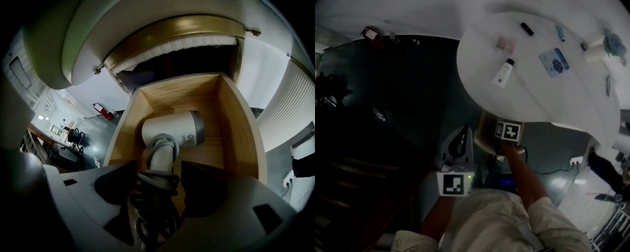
**Compare point x=91, y=148 with point x=151, y=102: which one is closer to the camera?**
Point x=151, y=102

**At what distance from the camera does point x=113, y=88 appear in centimeters?**
Roughly 85.3 cm

**What's nearer the camera in this picture, point x=92, y=126 or point x=189, y=75?**
Point x=189, y=75

**How far away from the viewer does point x=91, y=106 sit in centimeters?**
Roughly 150.4 cm

